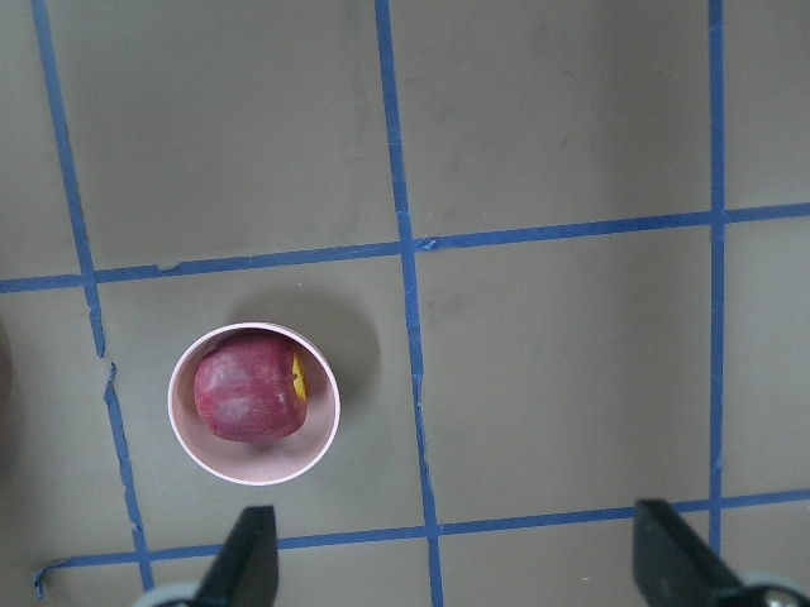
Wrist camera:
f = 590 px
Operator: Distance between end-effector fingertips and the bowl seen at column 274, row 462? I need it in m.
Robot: Approximately 0.306 metres.
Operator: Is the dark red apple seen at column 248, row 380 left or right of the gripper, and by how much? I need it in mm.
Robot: 120 millimetres to the left.
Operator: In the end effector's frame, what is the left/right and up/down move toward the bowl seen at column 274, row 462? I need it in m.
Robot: 0.114 metres to the left, 0.088 metres down.
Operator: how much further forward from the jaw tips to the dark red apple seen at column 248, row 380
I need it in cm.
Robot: Approximately 22.9 centimetres.
